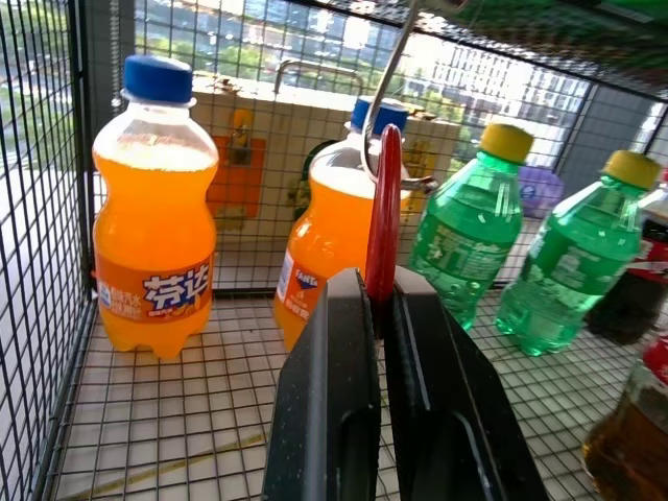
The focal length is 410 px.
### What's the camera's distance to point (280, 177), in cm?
36.3 cm.

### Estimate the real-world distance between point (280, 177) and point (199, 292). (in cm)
16.0 cm.

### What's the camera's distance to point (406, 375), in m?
0.065 m.

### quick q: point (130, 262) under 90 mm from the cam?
Nope.

